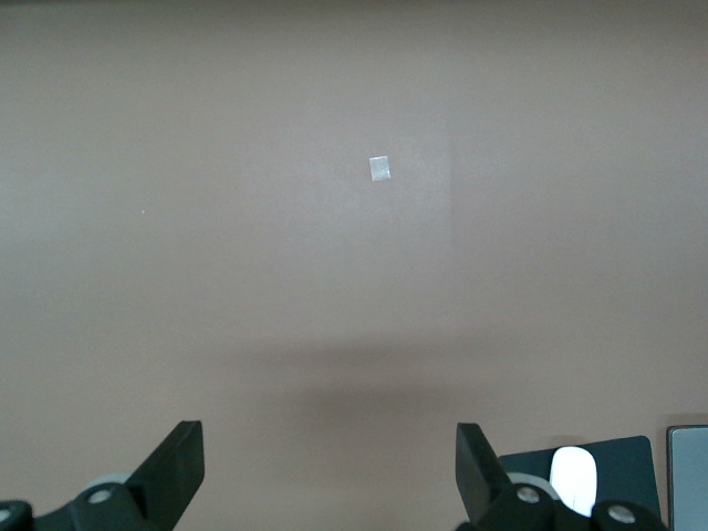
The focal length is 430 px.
A string stretched from point (405, 207) to the mouse seen at (574, 479) would measure 42.5 centimetres.
As far as I can tell, the mouse seen at (574, 479) is 56.4 centimetres from the camera.
In camera coordinates, point (370, 256) has a depth of 57.1 centimetres.
The camera's distance to point (280, 45) comes out to 56.1 centimetres.
